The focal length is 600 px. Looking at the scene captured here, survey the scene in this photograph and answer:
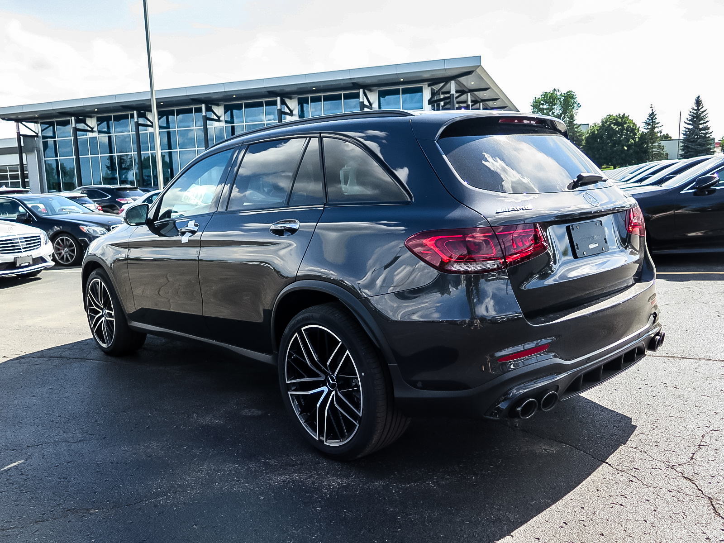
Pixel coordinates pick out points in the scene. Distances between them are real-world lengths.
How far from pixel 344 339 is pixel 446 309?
1.88 feet

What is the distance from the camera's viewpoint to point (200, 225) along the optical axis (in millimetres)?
3943

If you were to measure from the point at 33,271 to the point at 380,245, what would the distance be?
9.50 m

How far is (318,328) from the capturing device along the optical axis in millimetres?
3062

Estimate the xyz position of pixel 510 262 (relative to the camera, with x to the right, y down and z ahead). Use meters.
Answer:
(0.64, -0.04, 2.58)

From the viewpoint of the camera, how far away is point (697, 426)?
10.9 feet

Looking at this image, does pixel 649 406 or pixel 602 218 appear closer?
pixel 602 218

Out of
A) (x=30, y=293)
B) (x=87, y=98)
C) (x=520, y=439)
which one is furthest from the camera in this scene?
(x=87, y=98)

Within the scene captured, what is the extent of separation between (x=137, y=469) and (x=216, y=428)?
0.58m

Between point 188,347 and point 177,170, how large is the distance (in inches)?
1327

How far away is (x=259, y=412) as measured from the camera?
3818mm

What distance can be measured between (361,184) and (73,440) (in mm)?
2240

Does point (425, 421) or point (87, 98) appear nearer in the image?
point (425, 421)

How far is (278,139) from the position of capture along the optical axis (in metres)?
3.66

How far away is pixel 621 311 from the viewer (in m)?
3.00

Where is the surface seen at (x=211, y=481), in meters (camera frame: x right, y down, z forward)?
(-0.73, 1.02, 2.92)

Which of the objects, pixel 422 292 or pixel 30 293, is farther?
pixel 30 293

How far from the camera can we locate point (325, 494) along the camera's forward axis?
2768mm

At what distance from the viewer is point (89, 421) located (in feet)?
12.4

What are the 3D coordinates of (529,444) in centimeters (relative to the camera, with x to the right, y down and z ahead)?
(89, 92, 320)

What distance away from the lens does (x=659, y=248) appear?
28.8 feet

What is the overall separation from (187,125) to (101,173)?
7.70 metres

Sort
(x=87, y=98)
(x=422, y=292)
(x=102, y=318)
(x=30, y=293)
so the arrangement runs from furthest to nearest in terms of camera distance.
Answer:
(x=87, y=98), (x=30, y=293), (x=102, y=318), (x=422, y=292)
